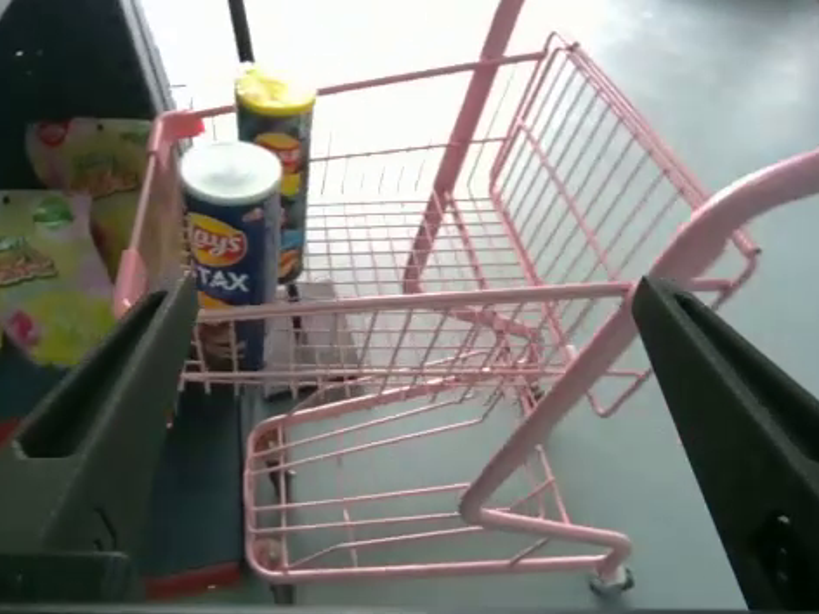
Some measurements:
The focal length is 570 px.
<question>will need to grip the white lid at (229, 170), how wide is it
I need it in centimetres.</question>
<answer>I'd put it at 6.4 cm.</answer>
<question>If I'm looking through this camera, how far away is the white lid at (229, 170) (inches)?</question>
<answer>Maybe 14.9 in.</answer>
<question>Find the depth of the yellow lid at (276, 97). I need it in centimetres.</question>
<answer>Looks like 45.9 cm.</answer>
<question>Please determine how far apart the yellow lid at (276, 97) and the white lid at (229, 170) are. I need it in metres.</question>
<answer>Close to 0.113 m.</answer>
